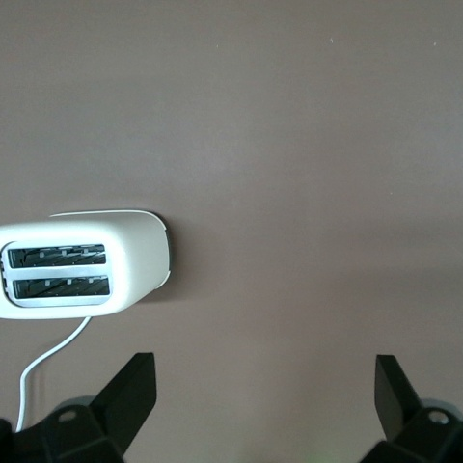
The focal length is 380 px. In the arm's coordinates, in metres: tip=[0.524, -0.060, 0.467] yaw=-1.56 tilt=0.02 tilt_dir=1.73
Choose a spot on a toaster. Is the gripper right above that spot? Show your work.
Toaster: pixel (73, 266)
Going straight down, the gripper lands at: (288, 247)
Offset right in the picture ≈ -0.286 m
Offset up in the picture ≈ -0.004 m
Picture right, in the arm's axes = (cos(yaw), sin(yaw)) = (cos(-1.56), sin(-1.56)) = (0.011, -1.000)
Picture up, in the arm's axes = (-sin(yaw), cos(yaw)) = (1.000, 0.011)
Move = offset right × picture right + offset up × picture up = -0.286 × (0.011, -1.000) + (-0.004) × (1.000, 0.011) = (-0.007, 0.286) m
New position = tip + move = (0.524, -0.060) + (-0.007, 0.286) = (0.517, 0.226) m
Distance to move = √((-0.007)² + 0.286²) = 0.286 m
Lined up (within 0.02 m)? 0.286 ≥ 0.02, so no
